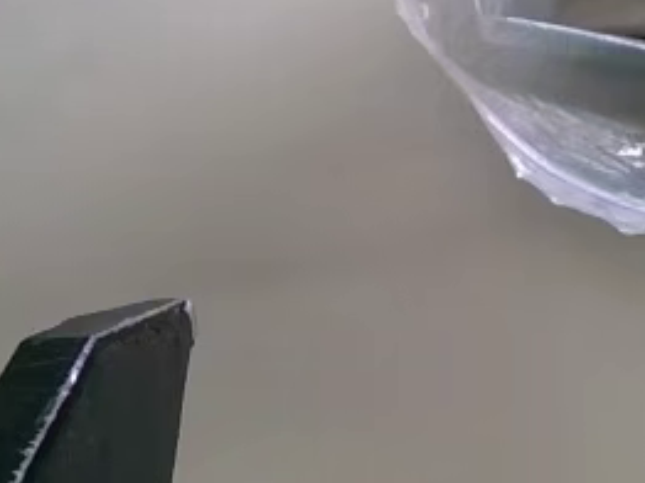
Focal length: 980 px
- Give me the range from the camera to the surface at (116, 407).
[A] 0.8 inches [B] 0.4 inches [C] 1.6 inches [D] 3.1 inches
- [D] 3.1 inches
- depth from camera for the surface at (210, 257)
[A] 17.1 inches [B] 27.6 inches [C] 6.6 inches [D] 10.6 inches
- [D] 10.6 inches
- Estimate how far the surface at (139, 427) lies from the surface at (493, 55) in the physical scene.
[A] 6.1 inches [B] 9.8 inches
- [B] 9.8 inches
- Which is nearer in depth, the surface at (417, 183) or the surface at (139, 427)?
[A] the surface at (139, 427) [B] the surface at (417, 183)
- [A] the surface at (139, 427)
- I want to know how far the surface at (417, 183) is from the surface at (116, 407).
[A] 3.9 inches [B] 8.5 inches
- [B] 8.5 inches
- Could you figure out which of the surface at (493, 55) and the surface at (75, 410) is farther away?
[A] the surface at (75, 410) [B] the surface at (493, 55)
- [B] the surface at (493, 55)
